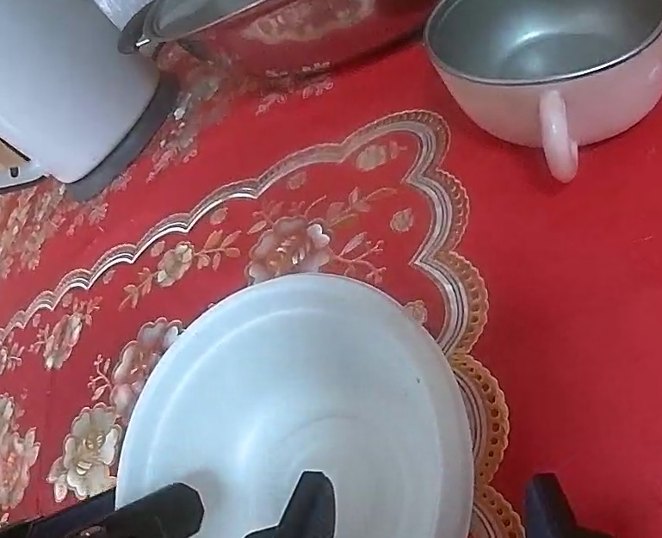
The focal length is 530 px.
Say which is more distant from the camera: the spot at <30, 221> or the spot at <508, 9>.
It would be the spot at <30, 221>.
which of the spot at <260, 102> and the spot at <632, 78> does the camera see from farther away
Probably the spot at <260, 102>.
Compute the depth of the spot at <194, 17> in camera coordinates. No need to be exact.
It's roughly 344 mm from the lens.
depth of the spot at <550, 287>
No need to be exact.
About 173 mm.
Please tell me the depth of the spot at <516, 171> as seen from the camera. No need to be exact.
Roughly 206 mm from the viewpoint.
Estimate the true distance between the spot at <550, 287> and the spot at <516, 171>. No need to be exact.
Around 57 mm.
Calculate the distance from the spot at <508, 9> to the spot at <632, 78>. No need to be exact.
89 mm or so.
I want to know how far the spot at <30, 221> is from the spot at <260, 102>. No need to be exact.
About 326 mm.
